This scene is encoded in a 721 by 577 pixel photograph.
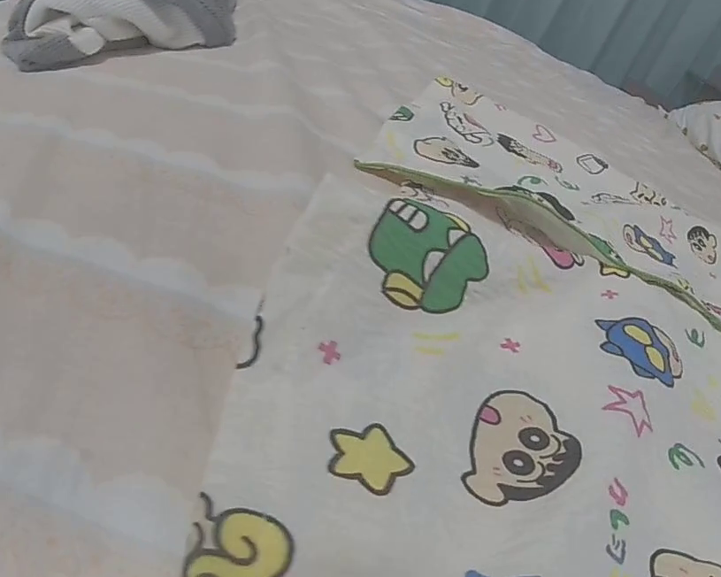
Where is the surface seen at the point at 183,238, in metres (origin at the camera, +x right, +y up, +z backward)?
(-0.067, 0.020, -0.174)

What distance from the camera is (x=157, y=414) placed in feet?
0.382

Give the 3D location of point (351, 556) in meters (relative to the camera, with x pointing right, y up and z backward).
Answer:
(-0.003, -0.062, -0.095)

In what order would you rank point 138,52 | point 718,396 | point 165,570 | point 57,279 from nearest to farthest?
point 165,570, point 57,279, point 718,396, point 138,52

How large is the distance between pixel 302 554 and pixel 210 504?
0.081 feet

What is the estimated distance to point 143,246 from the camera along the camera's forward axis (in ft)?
0.544

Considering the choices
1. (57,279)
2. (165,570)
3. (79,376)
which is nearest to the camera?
(165,570)

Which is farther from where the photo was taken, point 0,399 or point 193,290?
point 193,290

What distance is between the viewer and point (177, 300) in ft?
0.491

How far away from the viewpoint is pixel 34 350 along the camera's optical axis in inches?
4.78

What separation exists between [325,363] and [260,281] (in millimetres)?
48

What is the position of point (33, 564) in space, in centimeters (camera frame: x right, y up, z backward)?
(-7.6, -5.7, -8.0)

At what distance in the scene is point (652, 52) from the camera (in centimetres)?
138.3

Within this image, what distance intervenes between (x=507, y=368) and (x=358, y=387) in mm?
56

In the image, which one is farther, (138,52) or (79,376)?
(138,52)

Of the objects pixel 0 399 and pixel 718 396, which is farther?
pixel 718 396

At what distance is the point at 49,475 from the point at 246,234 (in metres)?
0.114

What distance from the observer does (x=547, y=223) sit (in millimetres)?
231

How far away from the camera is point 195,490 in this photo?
10.3 cm

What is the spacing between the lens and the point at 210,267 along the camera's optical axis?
16.5 cm

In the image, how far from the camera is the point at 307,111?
0.294 meters

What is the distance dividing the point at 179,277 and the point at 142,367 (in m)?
0.041

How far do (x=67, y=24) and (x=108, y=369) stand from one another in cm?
29.7
